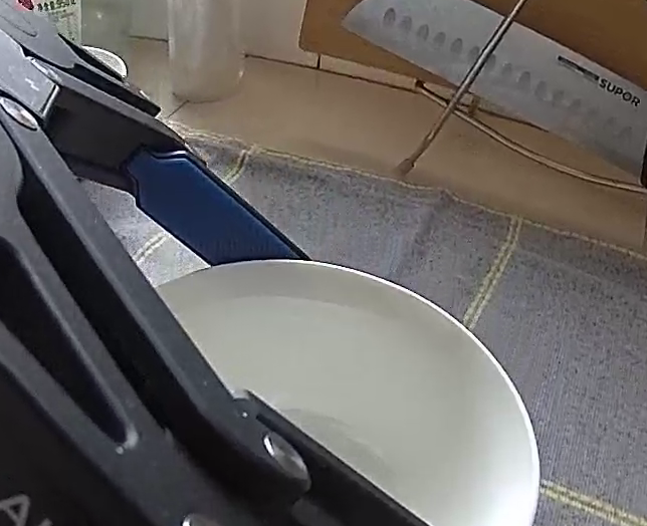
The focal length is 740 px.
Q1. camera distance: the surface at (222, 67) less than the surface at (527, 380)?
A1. No.

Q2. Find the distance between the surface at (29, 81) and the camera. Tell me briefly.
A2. 0.124m.

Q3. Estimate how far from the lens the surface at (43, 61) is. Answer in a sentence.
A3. The depth is 0.152m.

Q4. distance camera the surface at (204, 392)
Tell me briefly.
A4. Roughly 0.082m.

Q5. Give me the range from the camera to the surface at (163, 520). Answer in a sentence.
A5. The surface at (163, 520) sits about 0.058m away.

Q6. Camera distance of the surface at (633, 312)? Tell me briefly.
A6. 0.346m or so.

